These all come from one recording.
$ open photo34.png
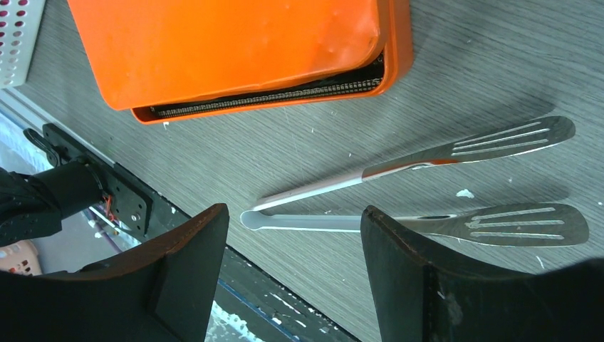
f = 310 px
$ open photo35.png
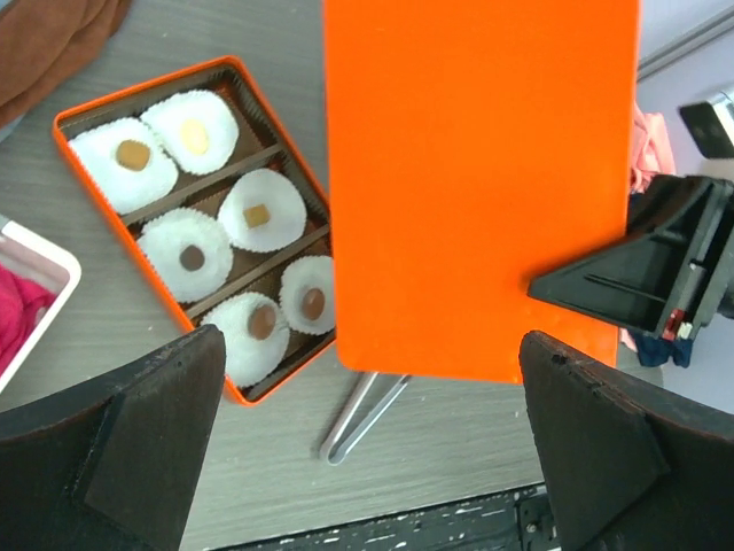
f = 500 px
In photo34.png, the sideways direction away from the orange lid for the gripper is right.
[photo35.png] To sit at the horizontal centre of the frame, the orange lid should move left.
